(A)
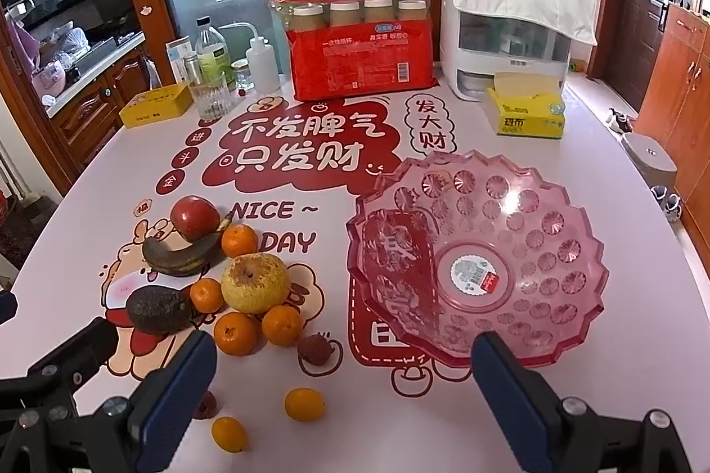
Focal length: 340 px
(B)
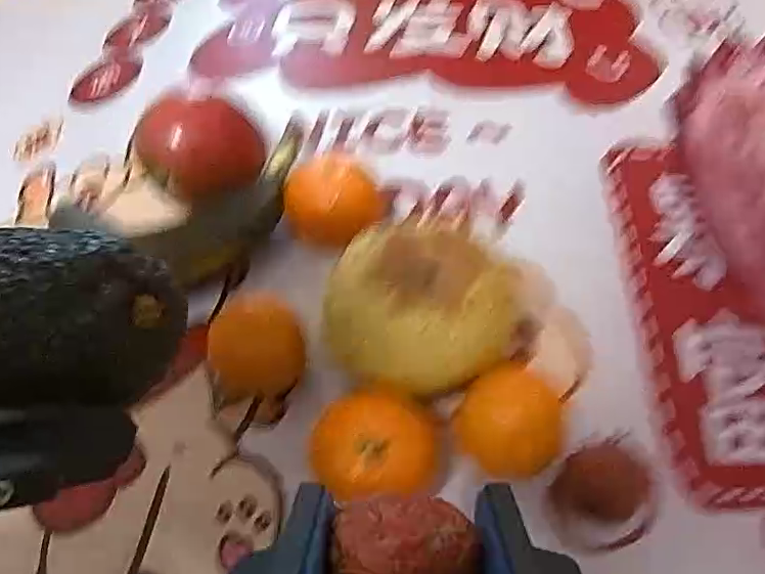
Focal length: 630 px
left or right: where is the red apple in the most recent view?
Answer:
left
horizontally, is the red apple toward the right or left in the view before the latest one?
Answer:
left
